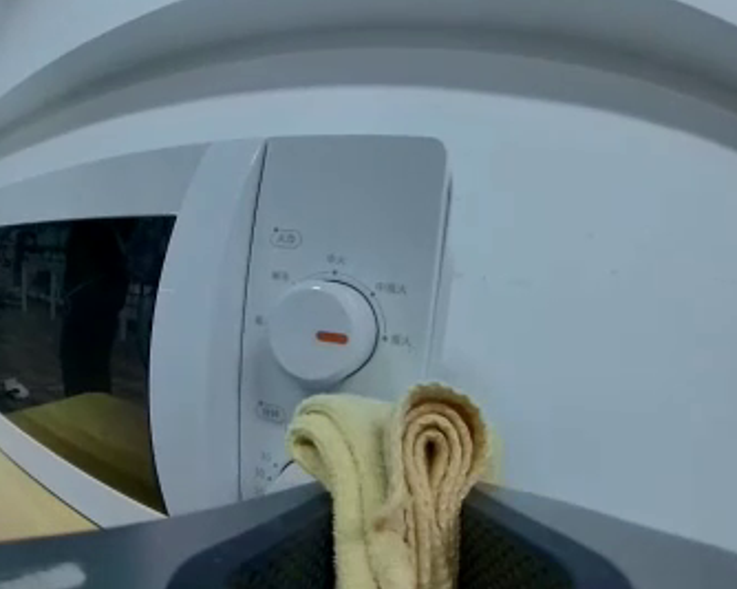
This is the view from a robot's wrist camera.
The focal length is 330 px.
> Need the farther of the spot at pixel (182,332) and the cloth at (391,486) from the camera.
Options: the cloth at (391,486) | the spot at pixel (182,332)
the spot at pixel (182,332)
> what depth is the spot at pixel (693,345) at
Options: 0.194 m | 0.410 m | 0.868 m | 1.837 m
0.410 m
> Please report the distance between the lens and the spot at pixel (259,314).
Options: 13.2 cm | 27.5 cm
13.2 cm
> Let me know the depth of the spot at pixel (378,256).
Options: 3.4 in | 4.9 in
4.9 in
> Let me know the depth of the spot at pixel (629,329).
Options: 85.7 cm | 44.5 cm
44.5 cm
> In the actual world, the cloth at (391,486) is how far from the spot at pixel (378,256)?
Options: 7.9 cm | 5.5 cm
7.9 cm
